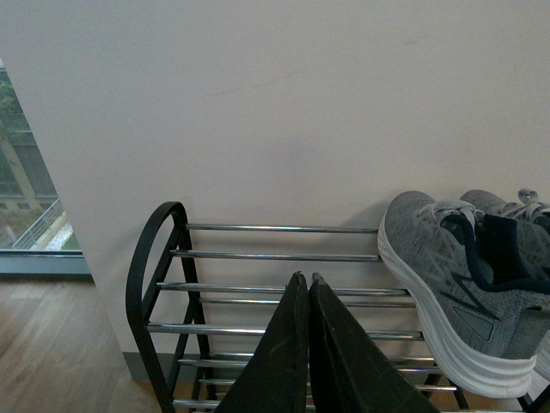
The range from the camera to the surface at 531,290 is 0.214 meters.
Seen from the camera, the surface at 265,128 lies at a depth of 0.441 meters.
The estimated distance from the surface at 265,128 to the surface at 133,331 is 0.279 meters.
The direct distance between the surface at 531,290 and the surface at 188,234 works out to 0.403 meters.
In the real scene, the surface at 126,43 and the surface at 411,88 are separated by 0.337 meters, point to point.
